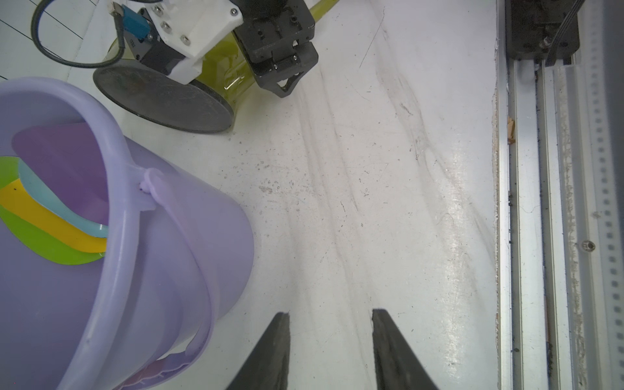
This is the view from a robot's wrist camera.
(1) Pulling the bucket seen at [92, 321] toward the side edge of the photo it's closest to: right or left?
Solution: left
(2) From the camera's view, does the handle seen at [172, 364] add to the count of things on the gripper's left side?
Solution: yes
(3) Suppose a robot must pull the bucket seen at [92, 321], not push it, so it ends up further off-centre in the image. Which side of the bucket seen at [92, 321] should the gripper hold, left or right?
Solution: left
